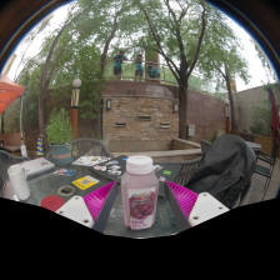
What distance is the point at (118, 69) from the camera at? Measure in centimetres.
285.4 centimetres

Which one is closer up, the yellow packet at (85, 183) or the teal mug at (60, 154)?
the yellow packet

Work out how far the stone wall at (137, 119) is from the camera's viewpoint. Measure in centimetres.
324.0 centimetres

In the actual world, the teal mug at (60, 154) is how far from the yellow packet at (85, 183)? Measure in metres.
0.274 metres

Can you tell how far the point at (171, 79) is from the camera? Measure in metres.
3.434 metres

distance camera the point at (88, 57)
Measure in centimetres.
212.8 centimetres

